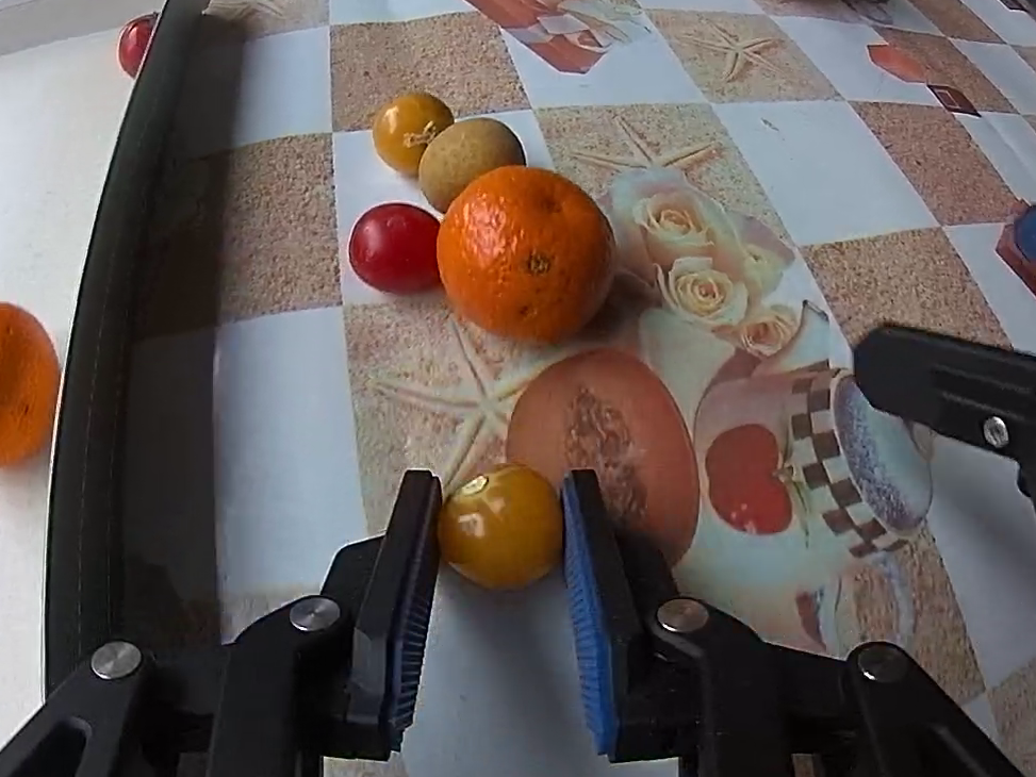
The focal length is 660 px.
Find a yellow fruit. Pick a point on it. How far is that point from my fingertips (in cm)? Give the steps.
Where the fingertips would meet: at (500, 493), depth ≈ 13.1 cm
Yellow fruit: at (500, 524), depth ≈ 10.9 cm
Ahead = object depth − fingertip depth = 10.9 − 13.1 = -2.2 cm
Right of the fingertips ≈ 0.0 cm
Down from the fingertips ≈ 0.0 cm
Total distance = √(ahead² + right² + down²) = √((-2.2)² + 0.0² + 0.0²) = 2.2 cm
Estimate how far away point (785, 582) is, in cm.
12.1
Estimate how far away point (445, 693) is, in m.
0.107
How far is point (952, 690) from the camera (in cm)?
10.4
